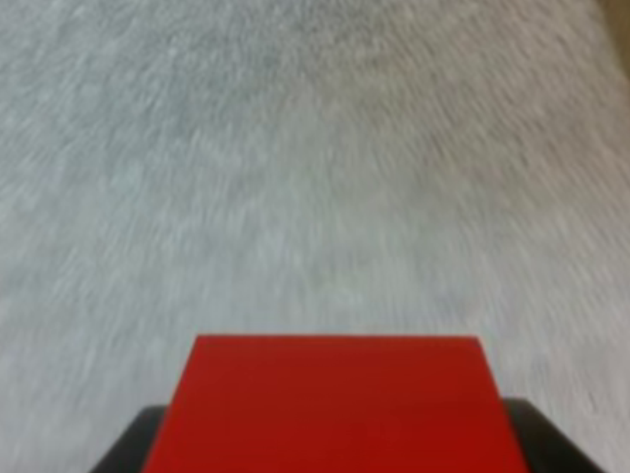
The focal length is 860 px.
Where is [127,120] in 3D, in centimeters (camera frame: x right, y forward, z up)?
(-5.1, 23.4, 3.2)

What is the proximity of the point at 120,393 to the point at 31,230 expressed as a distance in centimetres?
5.3

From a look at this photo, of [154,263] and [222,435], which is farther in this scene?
[154,263]

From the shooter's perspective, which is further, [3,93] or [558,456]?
[3,93]

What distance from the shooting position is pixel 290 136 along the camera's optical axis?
232 millimetres

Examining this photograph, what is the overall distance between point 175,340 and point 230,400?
0.144 metres

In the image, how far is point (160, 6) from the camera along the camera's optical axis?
0.746 ft

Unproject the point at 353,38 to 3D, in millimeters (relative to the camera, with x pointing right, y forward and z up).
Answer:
(10, 226, 52)

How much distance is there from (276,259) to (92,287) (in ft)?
0.175

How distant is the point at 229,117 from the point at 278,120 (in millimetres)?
13

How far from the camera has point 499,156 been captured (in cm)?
23.0

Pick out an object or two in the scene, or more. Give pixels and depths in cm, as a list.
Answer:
- red cube (336, 453): 9.5 cm

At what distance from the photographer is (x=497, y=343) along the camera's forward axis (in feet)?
0.784

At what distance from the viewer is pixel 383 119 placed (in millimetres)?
230

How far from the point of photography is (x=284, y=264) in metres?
0.239

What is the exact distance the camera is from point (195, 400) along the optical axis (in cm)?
10.5

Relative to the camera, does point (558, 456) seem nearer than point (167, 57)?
Yes

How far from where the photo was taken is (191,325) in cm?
24.4
